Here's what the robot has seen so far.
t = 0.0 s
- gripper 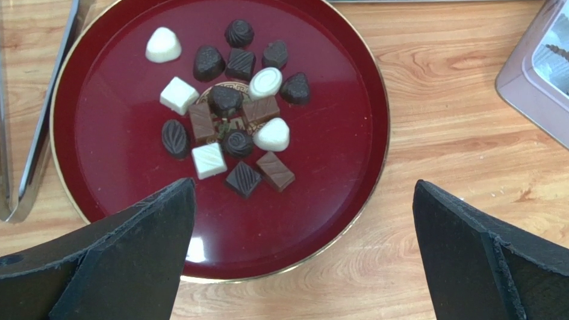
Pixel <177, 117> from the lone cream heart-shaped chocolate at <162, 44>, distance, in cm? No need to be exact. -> 7 centimetres
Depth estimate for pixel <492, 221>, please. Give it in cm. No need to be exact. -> 10 centimetres
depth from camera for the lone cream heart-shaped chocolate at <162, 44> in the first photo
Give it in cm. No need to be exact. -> 37 centimetres
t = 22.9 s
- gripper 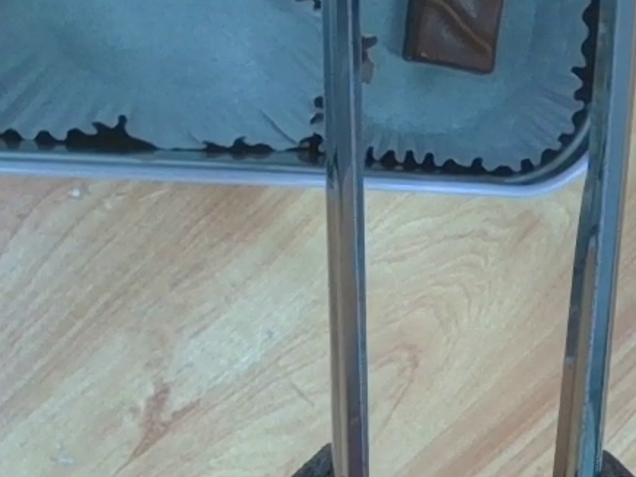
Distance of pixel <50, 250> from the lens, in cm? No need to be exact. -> 24 centimetres
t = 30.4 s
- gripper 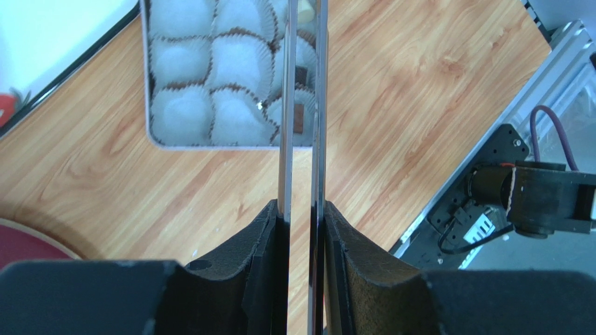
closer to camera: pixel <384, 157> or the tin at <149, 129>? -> the tin at <149, 129>
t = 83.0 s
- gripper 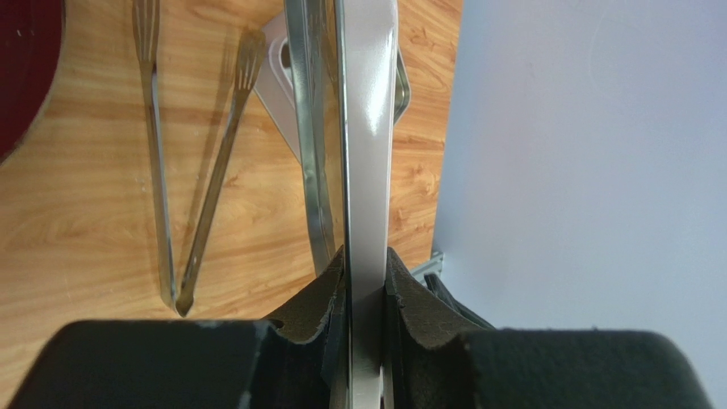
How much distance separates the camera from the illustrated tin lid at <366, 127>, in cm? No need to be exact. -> 9 centimetres
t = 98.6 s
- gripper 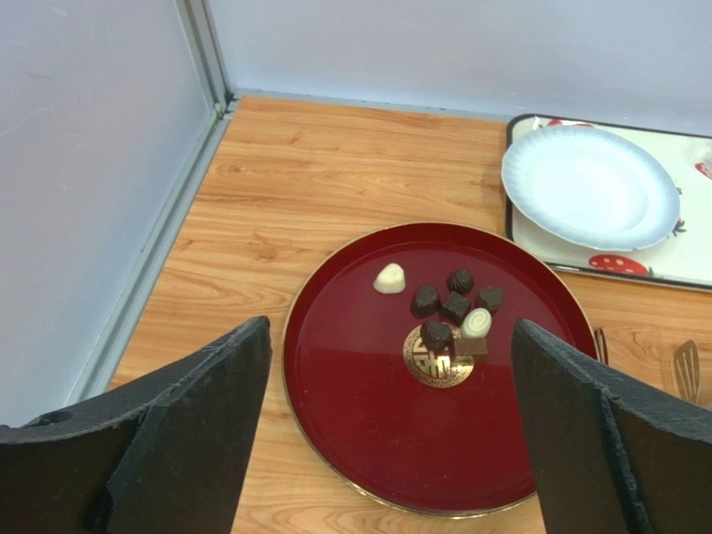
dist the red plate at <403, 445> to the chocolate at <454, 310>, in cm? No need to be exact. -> 14 centimetres
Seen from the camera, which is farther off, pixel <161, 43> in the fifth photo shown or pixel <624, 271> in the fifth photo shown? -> pixel <161, 43> in the fifth photo shown
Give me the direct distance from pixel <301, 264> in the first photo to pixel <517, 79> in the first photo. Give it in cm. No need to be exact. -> 29 centimetres
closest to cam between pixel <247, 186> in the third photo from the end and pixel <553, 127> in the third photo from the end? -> pixel <247, 186> in the third photo from the end
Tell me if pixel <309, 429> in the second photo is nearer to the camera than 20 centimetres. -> no
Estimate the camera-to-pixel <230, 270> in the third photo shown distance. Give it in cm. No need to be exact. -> 7 centimetres
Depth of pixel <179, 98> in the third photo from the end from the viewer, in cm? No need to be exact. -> 32 centimetres
